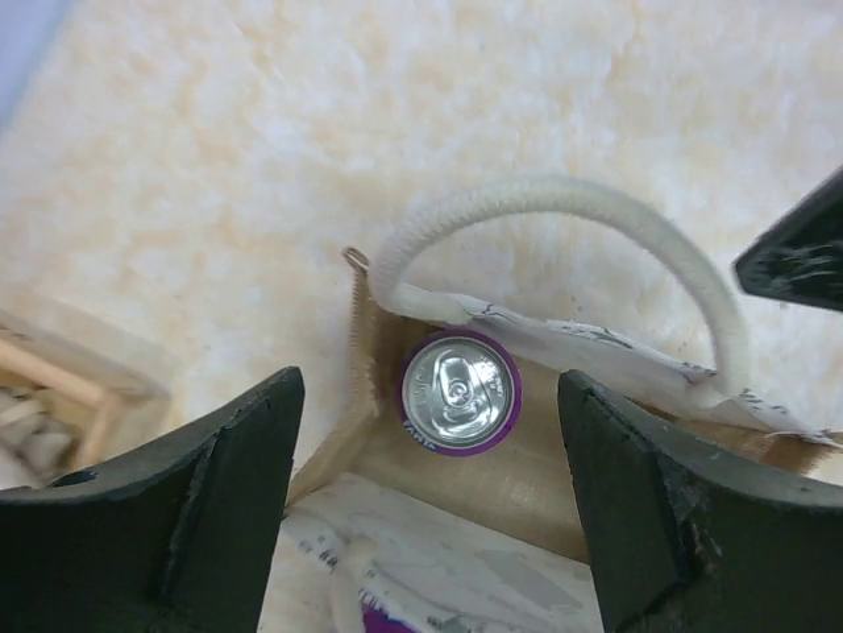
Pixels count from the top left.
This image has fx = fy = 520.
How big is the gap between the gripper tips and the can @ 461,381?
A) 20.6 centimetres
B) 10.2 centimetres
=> B)
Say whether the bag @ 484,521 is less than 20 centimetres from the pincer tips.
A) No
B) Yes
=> A)
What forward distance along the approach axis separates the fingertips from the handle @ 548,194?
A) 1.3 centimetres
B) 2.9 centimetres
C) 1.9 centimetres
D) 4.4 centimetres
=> B)
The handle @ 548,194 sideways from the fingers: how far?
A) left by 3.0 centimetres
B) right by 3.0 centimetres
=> B)
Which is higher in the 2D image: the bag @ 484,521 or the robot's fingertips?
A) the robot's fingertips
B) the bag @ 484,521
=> A)
